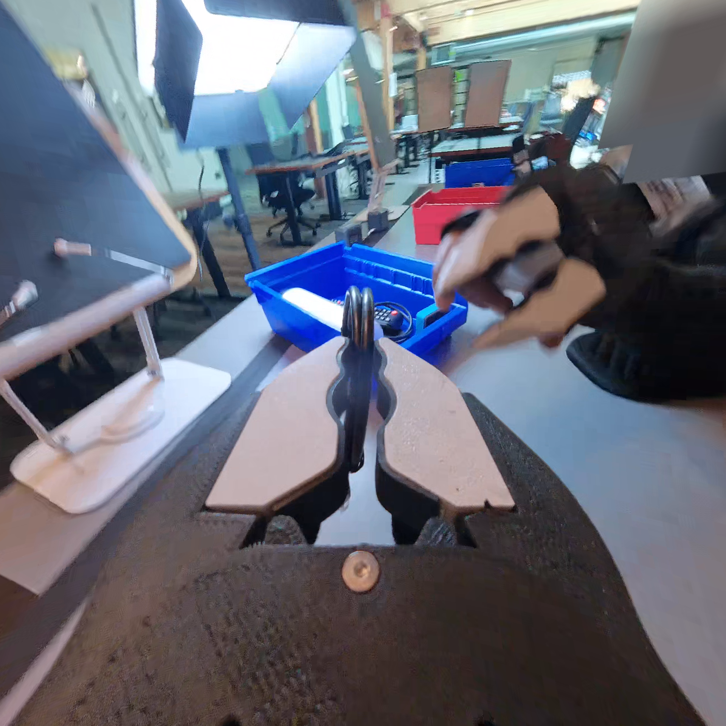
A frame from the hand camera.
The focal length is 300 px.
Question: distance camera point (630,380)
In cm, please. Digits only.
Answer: 35.0

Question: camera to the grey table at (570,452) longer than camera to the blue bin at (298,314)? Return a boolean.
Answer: false

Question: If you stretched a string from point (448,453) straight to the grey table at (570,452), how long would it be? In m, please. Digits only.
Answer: 0.306

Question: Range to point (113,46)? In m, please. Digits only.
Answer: 3.773

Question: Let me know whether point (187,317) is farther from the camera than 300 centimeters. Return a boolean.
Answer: false

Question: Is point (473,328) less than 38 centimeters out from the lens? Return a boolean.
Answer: false

